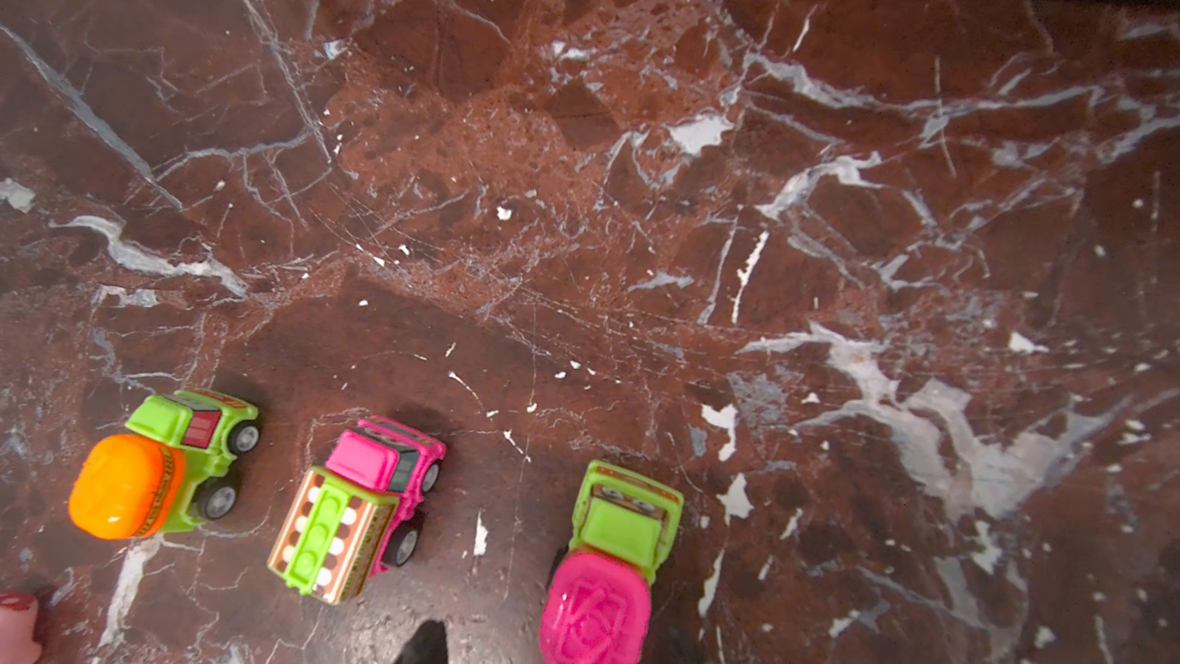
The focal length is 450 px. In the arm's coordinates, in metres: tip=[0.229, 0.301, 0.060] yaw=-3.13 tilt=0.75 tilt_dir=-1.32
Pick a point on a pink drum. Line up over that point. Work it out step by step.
Pink drum: pixel (603, 577)
Going straight down, the gripper lands at: (556, 620)
Error right in the image ≈ 0.012 m
Error up in the image ≈ 0.010 m
Image right, in the arm's axes = (cos(yaw), sin(yaw)) = (cos(-3.13), sin(-3.13)) = (-1.000, -0.012)
Image up, in the arm's axes = (-sin(yaw), cos(yaw)) = (0.012, -1.000)
Move = error right * image right + error up * image up = 0.012 * (-1.000, -0.012) + 0.010 * (0.012, -1.000) = (-0.012, -0.010) m
New position = tip + move = (0.229, 0.301) + (-0.012, -0.010) = (0.217, 0.291) m
Distance to move = sqrt((-0.012)^2 + (-0.010)^2) = 0.016 m
Lined up before moving (within 0.02 m)? 0.016 < 0.02, so yes
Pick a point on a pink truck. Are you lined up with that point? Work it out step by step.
Pink truck: pixel (358, 508)
Going straight down, the gripper lands at: (556, 620)
Error right in the image ≈ -0.057 m
Error up in the image ≈ 0.026 m
Image right, in the arm's axes = (cos(yaw), sin(yaw)) = (cos(-3.13), sin(-3.13)) = (-1.000, -0.012)
Image up, in the arm's axes = (-sin(yaw), cos(yaw)) = (0.012, -1.000)
Move = error right * image right + error up * image up = -0.057 * (-1.000, -0.012) + 0.026 * (0.012, -1.000) = (0.057, -0.025) m
New position = tip + move = (0.229, 0.301) + (0.057, -0.025) = (0.286, 0.276) m
Distance to move = sqrt(0.057^2 + (-0.025)^2) = 0.062 m
Lined up (within 0.02 m)? 0.062 >= 0.02, so no
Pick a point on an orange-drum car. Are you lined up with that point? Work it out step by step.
Orange-drum car: pixel (157, 466)
Going straight down, the gripper lands at: (556, 620)
Error right in the image ≈ -0.132 m
Error up in the image ≈ 0.039 m
Image right, in the arm's axes = (cos(yaw), sin(yaw)) = (cos(-3.13), sin(-3.13)) = (-1.000, -0.012)
Image up, in the arm's axes = (-sin(yaw), cos(yaw)) = (0.012, -1.000)
Move = error right * image right + error up * image up = -0.132 * (-1.000, -0.012) + 0.039 * (0.012, -1.000) = (0.132, -0.037) m
New position = tip + move = (0.229, 0.301) + (0.132, -0.037) = (0.361, 0.264) m
Distance to move = sqrt(0.132^2 + (-0.037)^2) = 0.137 m
Lined up (within 0.02 m)? 0.137 >= 0.02, so no
